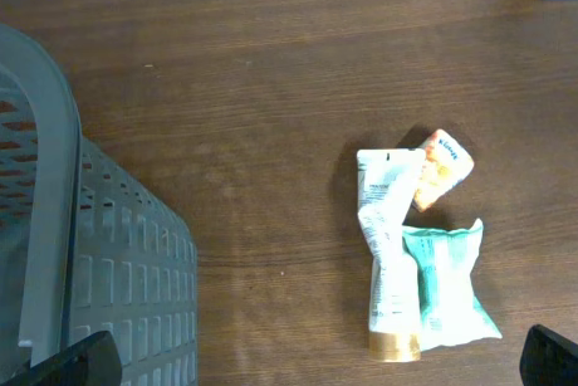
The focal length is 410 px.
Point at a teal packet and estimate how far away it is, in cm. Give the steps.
Pixel: (456, 321)
Edges: (443, 230), (461, 343)
Span in the image = sqrt((461 - 443)**2 + (343 - 230)**2) = 114 px
Actual span ~ 10.6 cm
Depth = focal length * actual span / span in the image = 410 * 10.6 / 114 = 38.1 cm
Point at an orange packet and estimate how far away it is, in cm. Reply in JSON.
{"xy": [449, 165], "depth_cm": 41.9}
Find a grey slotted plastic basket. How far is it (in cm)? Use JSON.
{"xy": [58, 252], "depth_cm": 16.5}
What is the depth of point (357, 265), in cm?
43.3
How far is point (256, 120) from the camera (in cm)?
47.8
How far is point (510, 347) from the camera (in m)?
0.403
